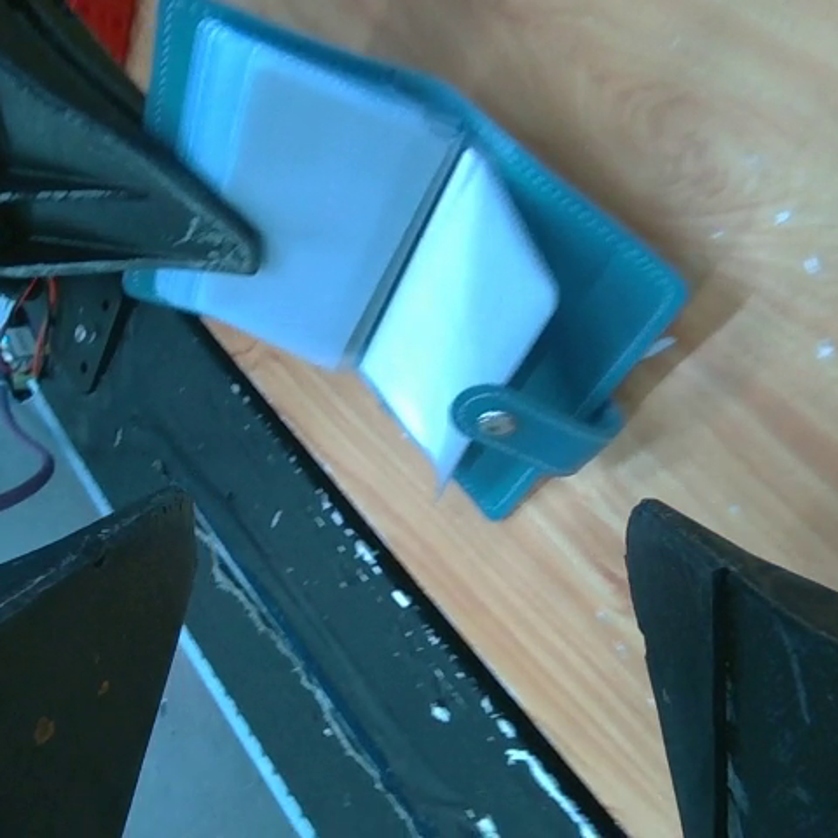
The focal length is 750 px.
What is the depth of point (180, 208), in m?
0.209
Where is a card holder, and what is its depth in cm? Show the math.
Pixel: (515, 419)
Edges: (149, 102), (612, 392)
Size in pixels = sqrt((612 - 149)**2 + (392 - 102)**2) = 546 px
Physical size ~ 14.4 cm
Distance = focal length * physical size / size in pixels = 750 * 14.4 / 546 = 19.8 cm
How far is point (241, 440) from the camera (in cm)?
32.8
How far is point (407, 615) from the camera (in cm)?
27.6
